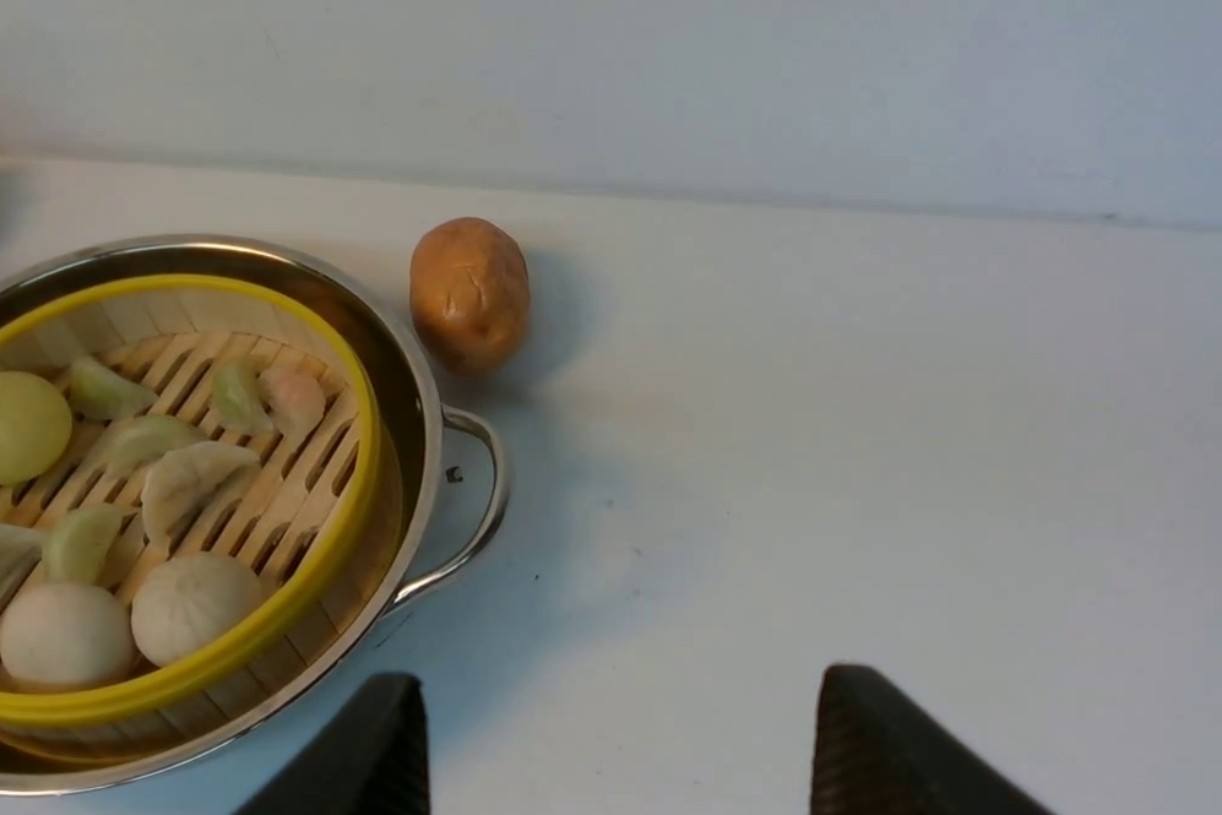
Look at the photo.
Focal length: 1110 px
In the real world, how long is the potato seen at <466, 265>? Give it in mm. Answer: 82 mm, roughly.
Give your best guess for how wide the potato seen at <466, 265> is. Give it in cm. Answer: Approximately 5.9 cm.
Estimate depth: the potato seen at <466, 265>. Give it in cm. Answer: 54.8 cm or so.
